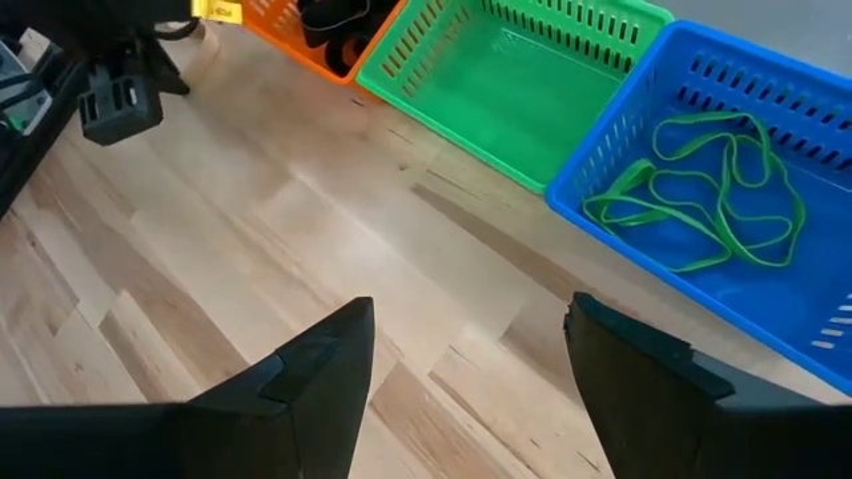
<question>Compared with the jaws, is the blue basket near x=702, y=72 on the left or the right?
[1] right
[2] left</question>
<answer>[1] right</answer>
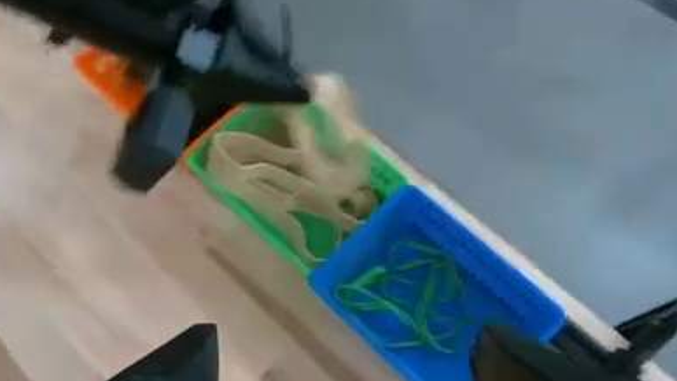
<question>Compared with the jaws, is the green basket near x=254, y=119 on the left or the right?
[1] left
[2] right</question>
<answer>[1] left</answer>
